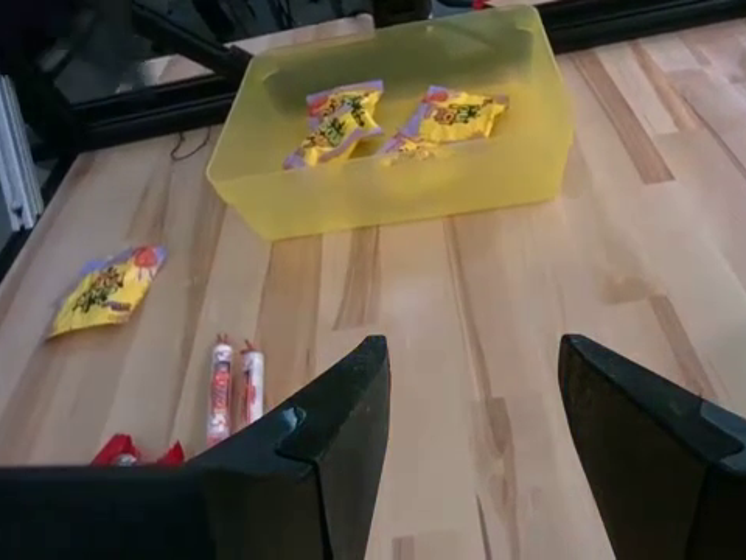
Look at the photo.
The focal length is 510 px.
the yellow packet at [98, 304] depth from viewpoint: 36.3 centimetres
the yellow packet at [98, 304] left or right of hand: left
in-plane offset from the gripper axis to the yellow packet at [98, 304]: left 25.7 centimetres, then down 9.0 centimetres
